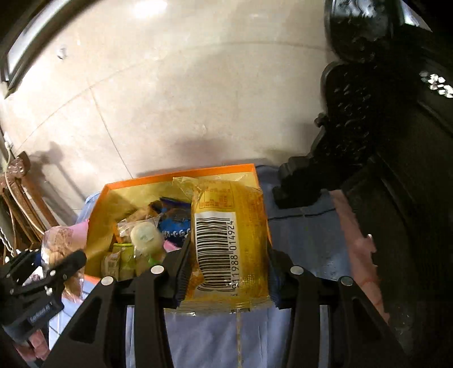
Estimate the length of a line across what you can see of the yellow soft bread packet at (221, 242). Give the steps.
True size ≈ 4.8 cm
Edge pixels: (191, 244), (267, 241)
Apparent size = √((267 - 191)² + (244 - 241)²) = 76 px
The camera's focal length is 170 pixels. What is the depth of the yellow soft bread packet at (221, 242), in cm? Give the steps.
Depth = focal length × true size / apparent size = 170 × 4.8 / 76 = 10.7 cm
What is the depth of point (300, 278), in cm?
6.8
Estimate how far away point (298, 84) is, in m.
0.25
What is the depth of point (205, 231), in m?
0.10
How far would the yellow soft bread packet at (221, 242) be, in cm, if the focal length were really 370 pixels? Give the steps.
Depth = focal length × true size / apparent size = 370 × 4.8 / 76 = 23.4 cm
